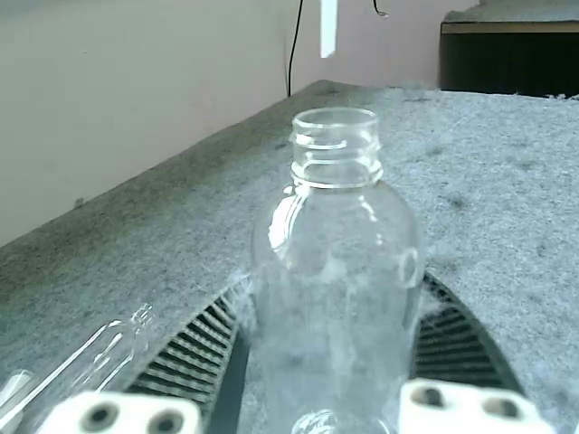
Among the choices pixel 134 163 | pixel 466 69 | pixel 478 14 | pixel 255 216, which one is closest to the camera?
pixel 255 216

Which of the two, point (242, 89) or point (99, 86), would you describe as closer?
point (99, 86)

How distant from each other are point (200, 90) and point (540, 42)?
1.015 meters

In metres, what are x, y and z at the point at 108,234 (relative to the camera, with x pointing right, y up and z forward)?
(-0.183, -0.019, 0.414)

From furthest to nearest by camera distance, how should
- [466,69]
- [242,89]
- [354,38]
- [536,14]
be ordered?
[466,69] > [536,14] > [354,38] > [242,89]

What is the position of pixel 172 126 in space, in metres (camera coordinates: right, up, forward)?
(-0.156, 0.120, 0.548)

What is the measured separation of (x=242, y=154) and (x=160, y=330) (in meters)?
0.290

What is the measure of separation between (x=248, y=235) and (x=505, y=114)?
361 mm

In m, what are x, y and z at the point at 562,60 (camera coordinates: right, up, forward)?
(0.738, 0.422, 1.103)

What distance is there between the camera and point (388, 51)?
917 mm

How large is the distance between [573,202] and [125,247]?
0.397m

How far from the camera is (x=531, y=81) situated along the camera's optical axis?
3.855 feet

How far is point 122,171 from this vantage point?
1.672 ft

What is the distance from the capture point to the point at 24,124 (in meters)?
0.416

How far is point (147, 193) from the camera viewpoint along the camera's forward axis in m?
0.478

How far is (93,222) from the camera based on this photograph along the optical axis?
438mm

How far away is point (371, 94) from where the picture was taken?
2.126 feet

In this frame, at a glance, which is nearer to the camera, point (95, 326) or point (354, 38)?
point (95, 326)

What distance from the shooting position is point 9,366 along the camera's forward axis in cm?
28.6

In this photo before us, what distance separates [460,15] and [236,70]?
31.96 inches

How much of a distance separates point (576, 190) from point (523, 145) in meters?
0.097

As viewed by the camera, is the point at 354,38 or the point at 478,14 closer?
the point at 354,38

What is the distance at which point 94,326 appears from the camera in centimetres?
30.7
